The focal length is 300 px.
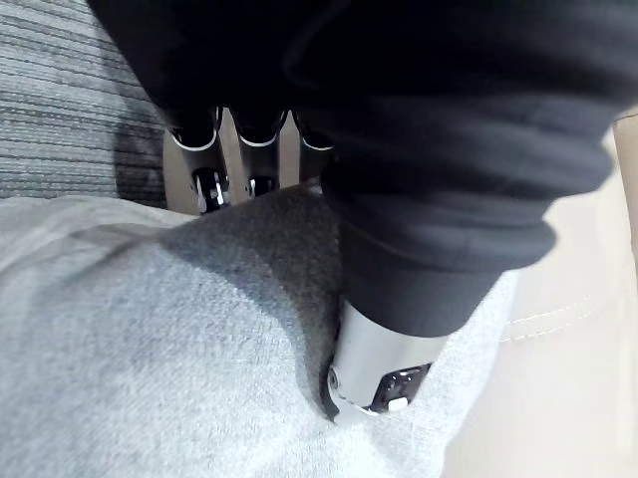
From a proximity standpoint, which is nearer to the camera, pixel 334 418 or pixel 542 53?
pixel 542 53

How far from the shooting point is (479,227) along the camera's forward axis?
7.0 centimetres

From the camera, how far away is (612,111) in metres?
0.063

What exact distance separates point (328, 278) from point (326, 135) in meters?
0.040

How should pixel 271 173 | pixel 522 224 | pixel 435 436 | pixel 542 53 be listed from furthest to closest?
pixel 271 173, pixel 435 436, pixel 522 224, pixel 542 53

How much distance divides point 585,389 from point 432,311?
0.525ft

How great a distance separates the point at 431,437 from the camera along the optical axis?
10.6 cm

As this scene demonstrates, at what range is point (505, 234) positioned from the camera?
7.6 cm

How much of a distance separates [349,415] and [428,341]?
4.1 cm

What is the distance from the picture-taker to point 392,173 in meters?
0.056

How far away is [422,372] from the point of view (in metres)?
0.087

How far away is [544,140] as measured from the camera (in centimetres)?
6.1

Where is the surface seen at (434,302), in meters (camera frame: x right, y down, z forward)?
(0.031, 0.016, 0.086)

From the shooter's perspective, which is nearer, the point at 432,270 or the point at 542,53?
the point at 542,53

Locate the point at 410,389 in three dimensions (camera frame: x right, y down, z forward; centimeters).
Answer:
(2.6, 4.4, 9.4)

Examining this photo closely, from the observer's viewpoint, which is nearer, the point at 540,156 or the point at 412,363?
the point at 540,156

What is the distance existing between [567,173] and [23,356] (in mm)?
169

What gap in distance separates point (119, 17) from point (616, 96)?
0.112m

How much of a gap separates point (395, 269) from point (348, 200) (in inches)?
0.80

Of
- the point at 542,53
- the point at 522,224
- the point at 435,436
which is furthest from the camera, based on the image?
the point at 435,436

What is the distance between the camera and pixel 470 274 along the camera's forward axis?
0.082 meters

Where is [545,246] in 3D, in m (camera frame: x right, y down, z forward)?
(0.052, 0.000, 0.072)

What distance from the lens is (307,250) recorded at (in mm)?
88
